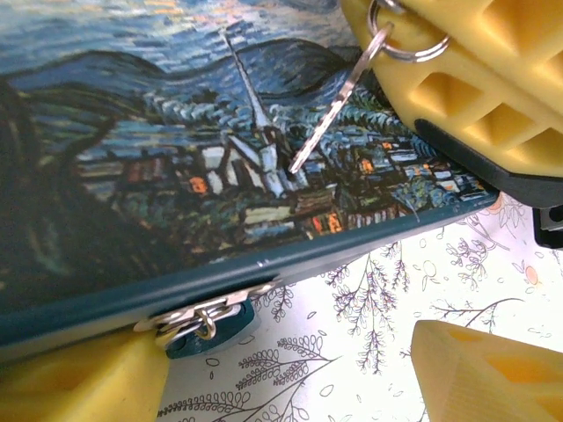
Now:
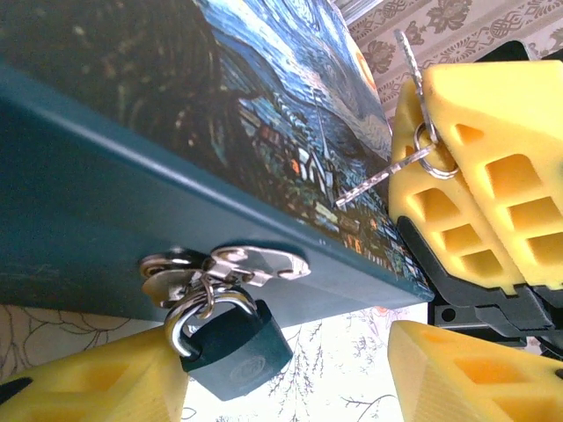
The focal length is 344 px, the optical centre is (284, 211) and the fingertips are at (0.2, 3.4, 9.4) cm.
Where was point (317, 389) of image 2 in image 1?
[400, 303]
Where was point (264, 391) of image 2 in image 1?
[331, 312]
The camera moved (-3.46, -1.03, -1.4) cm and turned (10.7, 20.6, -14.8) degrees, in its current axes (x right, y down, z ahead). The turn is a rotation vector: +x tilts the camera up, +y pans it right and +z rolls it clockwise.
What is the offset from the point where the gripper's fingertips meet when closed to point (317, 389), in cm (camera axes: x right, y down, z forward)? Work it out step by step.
Match in image 1: (400, 303)
Lens distortion: small
Without the rotation = (400, 303) rotated by (-10.7, -20.6, 14.8) degrees = (241, 383)
Shift in x = 241 - 317 = -76 px
Pixels from centre = 241 - 284 = -43 px
Depth = (focal length · move right - pixels from centre · move ahead) / shift = (344 · (-3.46) - (-43) · (-1.4)) / (-76) = (-1190.24 - 60.2) / (-76) = -1250.44 / (-76) = 16.5 cm
Right of the camera = (x - centre x) · depth / focal length = (317 - 284) · 16.5 / 344 = 1.6 cm
Down from the camera = (y - centre y) · depth / focal length = (389 - 211) · 16.5 / 344 = 8.5 cm
From the fingertips = (right, down, depth) - fingertips = (1.6, 8.5, 16.5) - (0.2, 3.4, 9.4) = (1.4, 5.1, 7.1) cm
Between the fingers? no
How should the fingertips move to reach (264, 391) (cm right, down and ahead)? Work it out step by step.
Match in image 1: (331, 312)
Lens distortion: small
Without the rotation = (331, 312) rotated by (-10.7, -20.6, 14.8) degrees = (165, 384)
Shift in x = 165 - 264 = -99 px
Pixels from centre = 165 - 284 = -119 px
Depth = (focal length · move right - pixels from centre · move ahead) / shift = (344 · (-3.46) - (-119) · (-1.4)) / (-99) = (-1190.24 - 166.6) / (-99) = -1356.84 / (-99) = 13.7 cm
Right of the camera = (x - centre x) · depth / focal length = (264 - 284) · 13.7 / 344 = -0.8 cm
Down from the camera = (y - centre y) · depth / focal length = (391 - 211) · 13.7 / 344 = 7.2 cm
From the fingertips = (right, down, depth) - fingertips = (-0.8, 7.2, 13.7) - (0.2, 3.4, 9.4) = (-1.0, 3.8, 4.3) cm
Between the fingers? no
